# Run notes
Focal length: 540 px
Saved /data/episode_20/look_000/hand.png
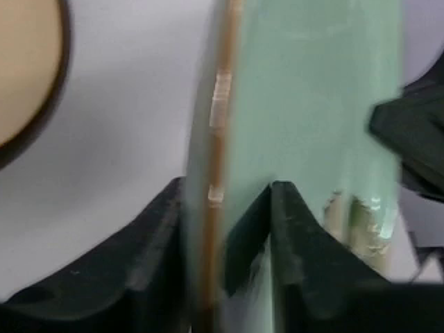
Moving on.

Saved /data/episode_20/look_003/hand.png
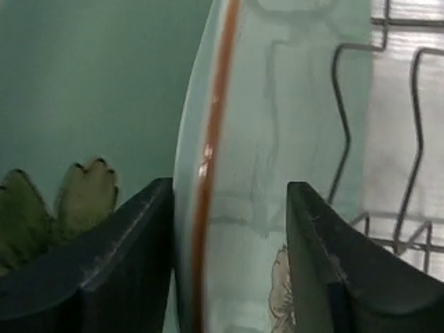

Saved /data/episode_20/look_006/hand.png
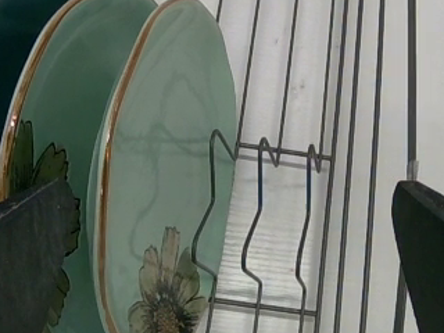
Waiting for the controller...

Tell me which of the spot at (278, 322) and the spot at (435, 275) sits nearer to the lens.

the spot at (435, 275)

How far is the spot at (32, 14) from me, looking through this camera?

approximately 25 centimetres

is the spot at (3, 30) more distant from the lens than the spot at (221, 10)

no

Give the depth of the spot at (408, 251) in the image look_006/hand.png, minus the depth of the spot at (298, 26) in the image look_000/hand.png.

-3 centimetres

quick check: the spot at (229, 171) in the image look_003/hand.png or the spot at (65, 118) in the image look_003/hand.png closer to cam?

the spot at (229, 171) in the image look_003/hand.png

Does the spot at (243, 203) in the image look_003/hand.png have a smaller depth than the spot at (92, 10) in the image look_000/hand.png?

yes

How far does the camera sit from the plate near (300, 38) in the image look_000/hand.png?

approximately 16 centimetres

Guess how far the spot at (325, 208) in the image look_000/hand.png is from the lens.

approximately 20 centimetres

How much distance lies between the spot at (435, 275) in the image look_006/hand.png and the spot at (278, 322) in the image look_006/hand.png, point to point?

approximately 28 centimetres

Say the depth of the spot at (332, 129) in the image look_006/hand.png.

approximately 42 centimetres

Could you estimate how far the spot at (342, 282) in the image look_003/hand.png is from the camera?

approximately 8 centimetres

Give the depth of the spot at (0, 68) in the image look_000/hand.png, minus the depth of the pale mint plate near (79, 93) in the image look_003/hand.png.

17 centimetres

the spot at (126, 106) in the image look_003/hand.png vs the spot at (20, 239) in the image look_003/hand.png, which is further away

the spot at (126, 106) in the image look_003/hand.png

